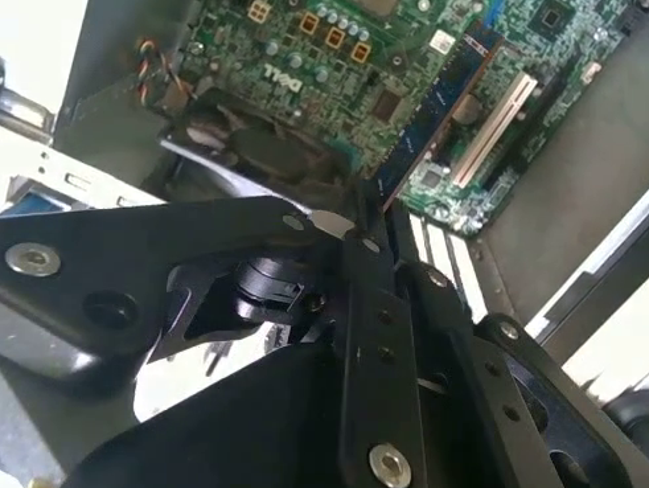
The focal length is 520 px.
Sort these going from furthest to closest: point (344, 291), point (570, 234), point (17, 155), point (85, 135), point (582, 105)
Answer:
point (582, 105)
point (570, 234)
point (85, 135)
point (17, 155)
point (344, 291)

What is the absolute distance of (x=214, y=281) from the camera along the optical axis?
0.105m

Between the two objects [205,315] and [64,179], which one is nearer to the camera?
[205,315]

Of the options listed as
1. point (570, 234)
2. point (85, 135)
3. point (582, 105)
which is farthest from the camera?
point (582, 105)

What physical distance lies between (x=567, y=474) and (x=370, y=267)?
5.3 centimetres

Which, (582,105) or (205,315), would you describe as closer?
(205,315)

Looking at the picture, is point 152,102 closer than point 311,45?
Yes

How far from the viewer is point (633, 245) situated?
0.220m

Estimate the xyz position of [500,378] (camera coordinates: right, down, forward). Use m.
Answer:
(0.029, 0.023, 0.086)

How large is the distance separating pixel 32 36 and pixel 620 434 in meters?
0.234

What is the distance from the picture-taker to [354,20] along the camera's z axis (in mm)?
325

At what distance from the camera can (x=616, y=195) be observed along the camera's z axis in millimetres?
268

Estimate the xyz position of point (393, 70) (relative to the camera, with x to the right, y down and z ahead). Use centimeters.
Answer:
(4.5, -11.4, 33.9)

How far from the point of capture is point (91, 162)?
22.2 centimetres

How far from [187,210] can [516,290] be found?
0.882 feet

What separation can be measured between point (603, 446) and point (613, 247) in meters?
0.162

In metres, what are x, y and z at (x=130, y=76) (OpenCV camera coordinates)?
(-0.104, -0.090, 0.283)

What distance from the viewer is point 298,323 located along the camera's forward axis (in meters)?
0.114

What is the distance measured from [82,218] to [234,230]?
2.8 centimetres

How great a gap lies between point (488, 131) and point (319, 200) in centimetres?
15.3

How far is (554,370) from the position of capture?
105mm

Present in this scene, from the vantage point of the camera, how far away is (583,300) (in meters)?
0.237

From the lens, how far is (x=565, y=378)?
4.08 inches
